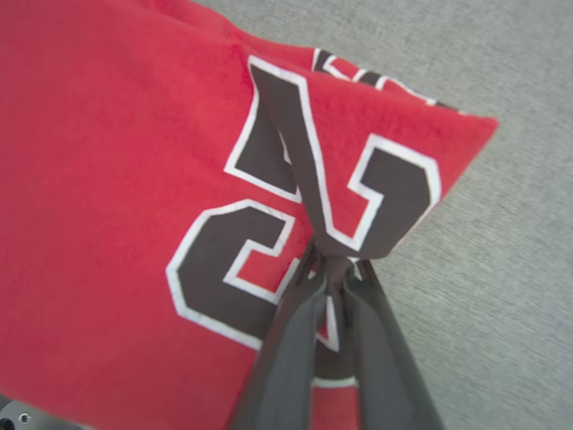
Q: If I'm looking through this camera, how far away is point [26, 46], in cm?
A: Looks like 11.2 centimeters.
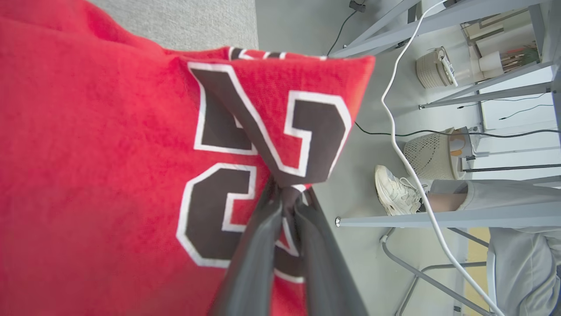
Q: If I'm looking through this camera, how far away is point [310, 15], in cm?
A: Looks like 105.8 centimeters.
